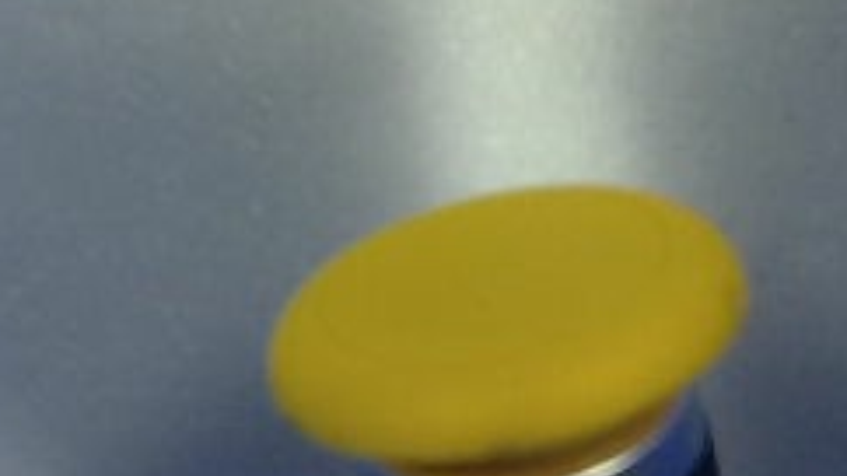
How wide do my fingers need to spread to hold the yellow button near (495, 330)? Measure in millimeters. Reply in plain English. The yellow button near (495, 330) is roughly 42mm across.
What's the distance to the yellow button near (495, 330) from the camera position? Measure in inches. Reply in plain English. From the viewpoint of this photo, the yellow button near (495, 330) is 5.5in away.
